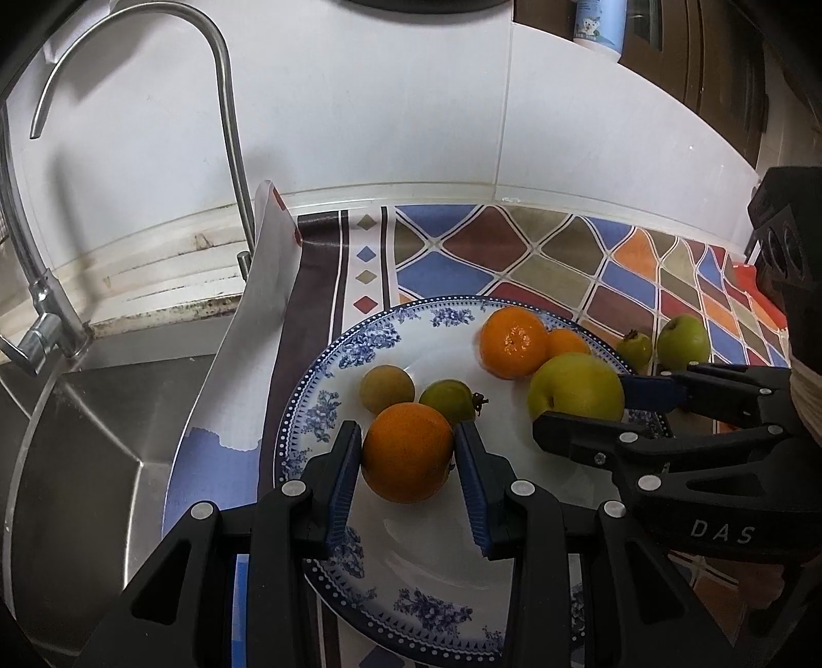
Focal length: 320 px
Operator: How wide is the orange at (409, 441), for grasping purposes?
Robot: 3.4 centimetres
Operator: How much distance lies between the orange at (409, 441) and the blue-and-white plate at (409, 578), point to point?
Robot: 5.9 centimetres
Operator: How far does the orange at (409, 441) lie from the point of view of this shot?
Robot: 11.0 centimetres
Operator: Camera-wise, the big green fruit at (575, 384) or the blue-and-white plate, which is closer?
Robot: the blue-and-white plate
